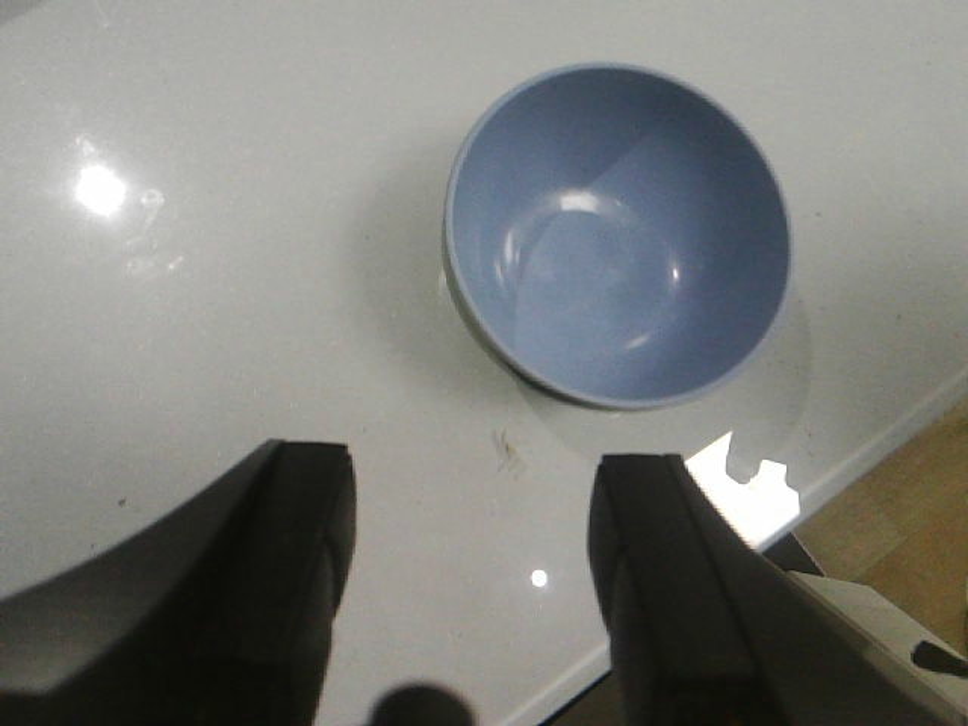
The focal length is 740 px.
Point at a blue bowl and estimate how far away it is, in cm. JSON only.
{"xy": [616, 235], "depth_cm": 33.2}
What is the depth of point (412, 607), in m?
0.310
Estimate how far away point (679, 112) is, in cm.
30.2
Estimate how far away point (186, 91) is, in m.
0.344
